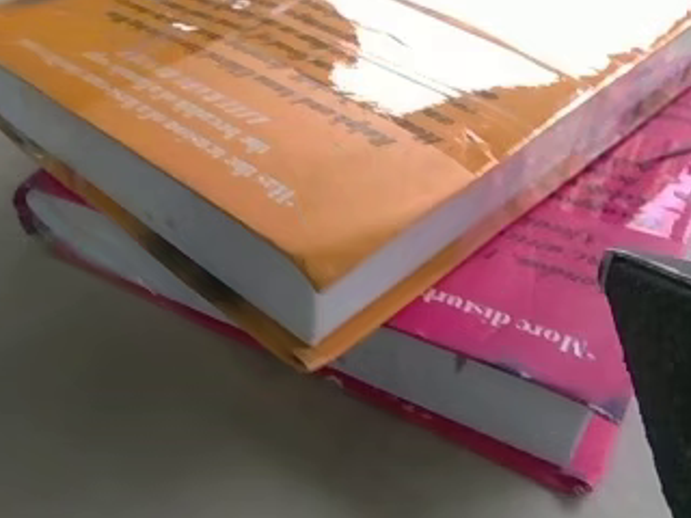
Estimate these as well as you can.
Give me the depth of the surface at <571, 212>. Relative to the camera, the surface at <571, 212> sits at a depth of 8 inches.
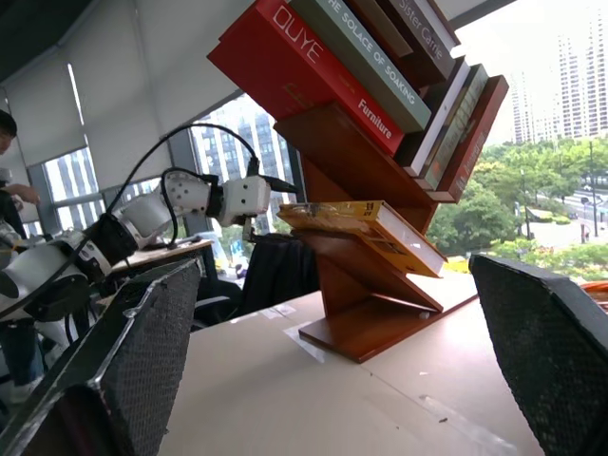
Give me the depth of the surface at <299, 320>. Relative to the camera, the surface at <299, 320> sits at a depth of 26 inches.
